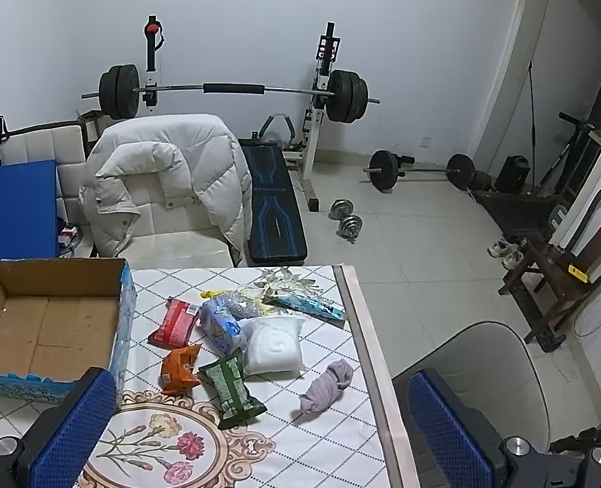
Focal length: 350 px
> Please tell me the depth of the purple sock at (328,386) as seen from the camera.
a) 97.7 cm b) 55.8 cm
b
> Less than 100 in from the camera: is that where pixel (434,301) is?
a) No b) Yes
b
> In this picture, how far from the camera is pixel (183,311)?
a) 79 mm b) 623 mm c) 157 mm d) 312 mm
b
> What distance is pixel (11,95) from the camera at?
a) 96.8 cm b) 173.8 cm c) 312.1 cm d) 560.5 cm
a
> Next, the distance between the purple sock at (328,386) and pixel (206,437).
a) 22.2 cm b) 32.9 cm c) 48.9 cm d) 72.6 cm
a
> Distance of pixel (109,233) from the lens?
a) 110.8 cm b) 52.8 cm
a
